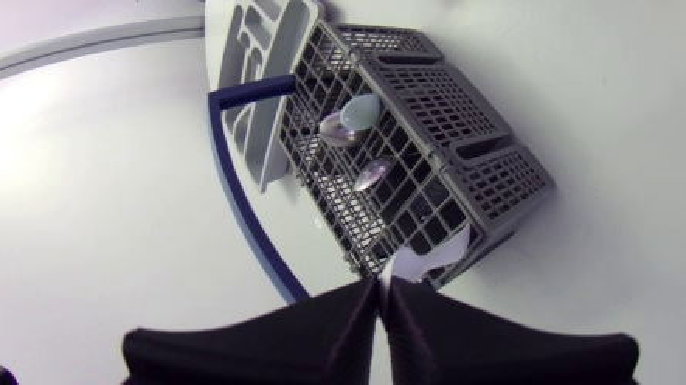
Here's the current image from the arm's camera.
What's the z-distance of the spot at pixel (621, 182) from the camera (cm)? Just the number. 20.4
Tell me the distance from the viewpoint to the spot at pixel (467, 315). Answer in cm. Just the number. 6.4
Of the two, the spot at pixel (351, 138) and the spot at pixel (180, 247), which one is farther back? spot at pixel (180, 247)
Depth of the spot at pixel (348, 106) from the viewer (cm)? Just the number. 21.7
